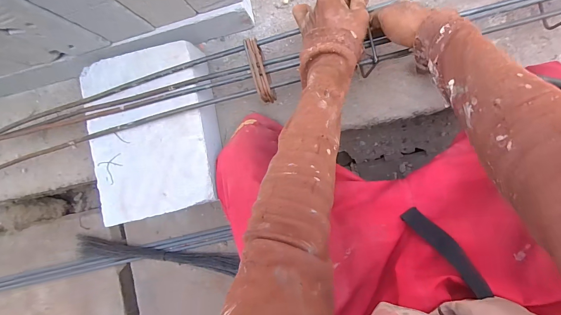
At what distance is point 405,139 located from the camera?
0.65m

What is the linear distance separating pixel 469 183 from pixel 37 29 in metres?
0.60

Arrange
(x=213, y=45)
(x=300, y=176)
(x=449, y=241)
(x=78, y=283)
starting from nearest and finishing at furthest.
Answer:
(x=300, y=176) → (x=449, y=241) → (x=213, y=45) → (x=78, y=283)

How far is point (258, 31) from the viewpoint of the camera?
519 millimetres

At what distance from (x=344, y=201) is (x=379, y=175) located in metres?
0.27

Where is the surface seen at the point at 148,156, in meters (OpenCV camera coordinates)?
(-0.211, -0.002, 0.481)

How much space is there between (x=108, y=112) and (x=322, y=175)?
0.38 meters

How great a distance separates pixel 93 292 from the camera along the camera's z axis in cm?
84.4

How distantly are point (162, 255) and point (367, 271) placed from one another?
552 millimetres

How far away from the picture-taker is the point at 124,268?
0.80 meters

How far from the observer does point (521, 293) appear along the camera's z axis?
1.093ft

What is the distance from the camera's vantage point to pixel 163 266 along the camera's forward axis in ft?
2.56

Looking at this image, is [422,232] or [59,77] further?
[59,77]

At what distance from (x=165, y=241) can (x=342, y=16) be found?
0.66 metres

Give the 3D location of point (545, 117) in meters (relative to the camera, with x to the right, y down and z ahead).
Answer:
(0.201, -0.030, 0.215)

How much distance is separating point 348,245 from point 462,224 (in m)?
0.15

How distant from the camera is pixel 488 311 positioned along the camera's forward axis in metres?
0.24

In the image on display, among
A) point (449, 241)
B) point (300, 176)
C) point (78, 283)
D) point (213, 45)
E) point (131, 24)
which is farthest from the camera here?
point (78, 283)

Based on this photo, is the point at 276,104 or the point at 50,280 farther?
the point at 50,280

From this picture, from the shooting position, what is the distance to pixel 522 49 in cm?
44.4

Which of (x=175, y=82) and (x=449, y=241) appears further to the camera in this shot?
(x=175, y=82)

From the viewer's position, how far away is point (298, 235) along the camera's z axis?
0.937 ft

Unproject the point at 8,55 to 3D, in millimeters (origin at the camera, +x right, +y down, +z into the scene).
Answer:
(-416, -157, 463)
